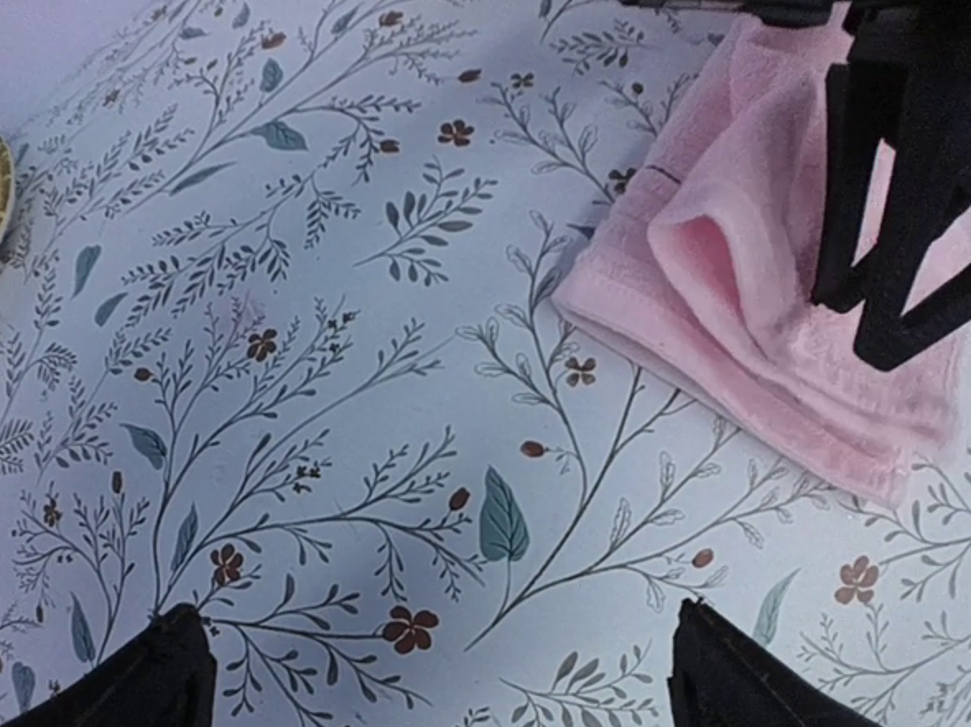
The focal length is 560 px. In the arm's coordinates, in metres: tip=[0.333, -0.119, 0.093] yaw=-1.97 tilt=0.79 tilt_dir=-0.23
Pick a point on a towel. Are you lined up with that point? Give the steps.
Towel: pixel (739, 301)
Where the gripper would land if lowered vertically: (486, 598)
Error right in the image ≈ 0.088 m
Error up in the image ≈ 0.090 m
Image right, in the arm's axes = (cos(yaw), sin(yaw)) = (cos(-1.97), sin(-1.97)) = (-0.389, -0.921)
Image up, in the arm's axes = (-sin(yaw), cos(yaw)) = (0.921, -0.389)
Move = error right × image right + error up × image up = 0.088 × (-0.389, -0.921) + 0.090 × (0.921, -0.389) = (0.049, -0.116) m
New position = tip + move = (0.333, -0.119) + (0.049, -0.116) = (0.382, -0.235) m
Distance to move = √(0.049² + (-0.116)²) = 0.126 m
Lined up (within 0.02 m)? 0.126 ≥ 0.02, so no
